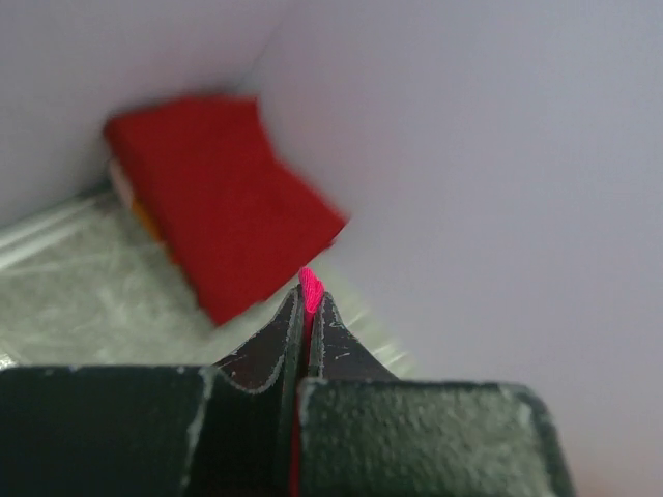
| pixel (380, 78) depth value | 49.3 cm. |
| pixel (240, 101) z-depth | 56.1 cm. |
| pixel (401, 258) depth (from camera) | 61.2 cm. |
| depth reading for pixel (218, 212) | 48.4 cm. |
| closer: pixel (423, 174) or pixel (103, 302) | Pixel (103, 302). |
| pixel (271, 457) depth value | 6.1 cm. |
| range pixel (240, 101) to pixel (271, 457) | 56.6 cm. |
